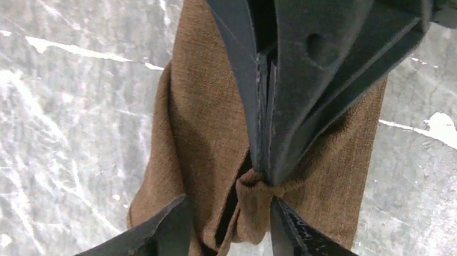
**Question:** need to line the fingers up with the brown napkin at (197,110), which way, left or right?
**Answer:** left

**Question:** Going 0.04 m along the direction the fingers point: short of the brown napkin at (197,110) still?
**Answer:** yes

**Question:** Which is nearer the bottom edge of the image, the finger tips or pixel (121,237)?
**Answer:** pixel (121,237)

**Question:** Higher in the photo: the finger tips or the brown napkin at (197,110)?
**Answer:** the brown napkin at (197,110)

